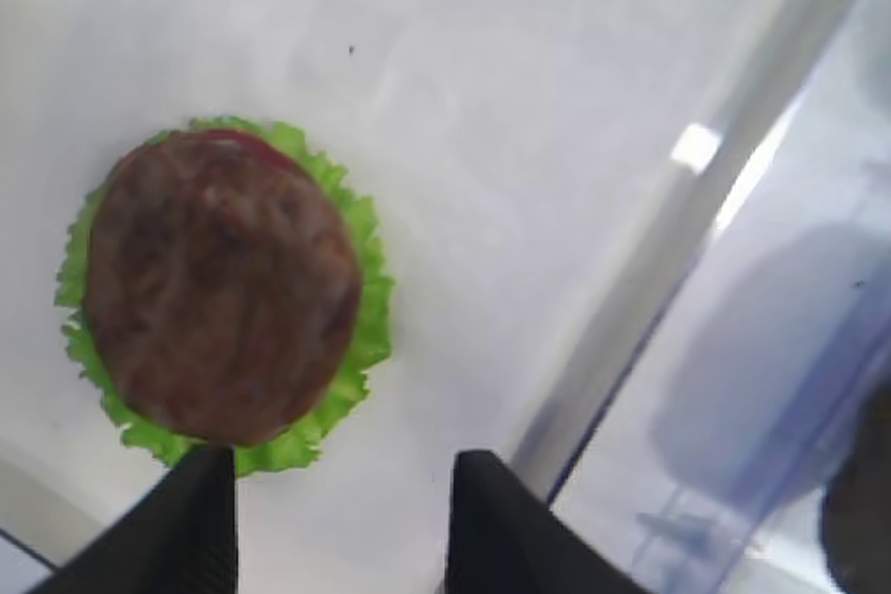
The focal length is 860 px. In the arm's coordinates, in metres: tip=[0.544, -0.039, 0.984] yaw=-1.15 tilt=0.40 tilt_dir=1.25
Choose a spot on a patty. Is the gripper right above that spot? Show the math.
Patty: pixel (221, 298)
Going straight down, the gripper lands at: (501, 340)
Offset right in the image ≈ -0.083 m
Offset up in the image ≈ 0.014 m
Image right, in the arm's axes = (cos(yaw), sin(yaw)) = (cos(-1.15), sin(-1.15)) = (0.408, -0.913)
Image up, in the arm's axes = (-sin(yaw), cos(yaw)) = (0.913, 0.408)
Move = offset right × image right + offset up × image up = -0.083 × (0.408, -0.913) + 0.014 × (0.913, 0.408) = (-0.021, 0.081) m
Target = tip + move = (0.544, -0.039) + (-0.021, 0.081) = (0.523, 0.042) m
Length of the move = √((-0.021)² + 0.081²) = 0.084 m
Lined up (within 0.02 m)? 0.084 ≥ 0.02, so no
